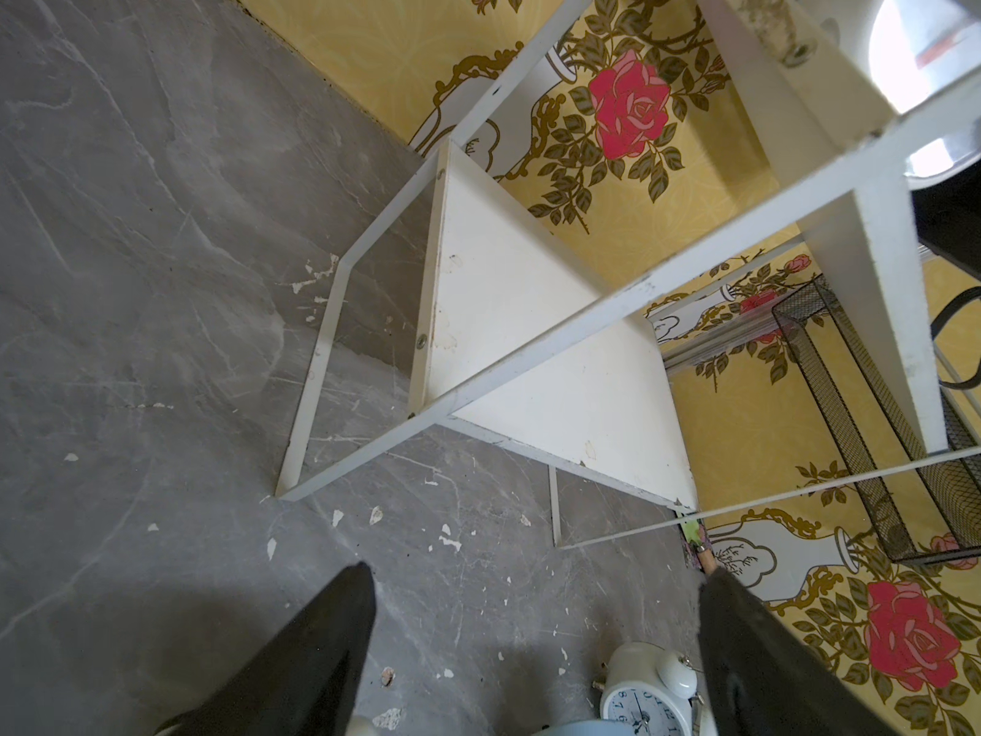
Q1. Is 21 cm more than the distance from the fingertips to the round white twin-bell alarm clock?
A) No
B) Yes
A1. A

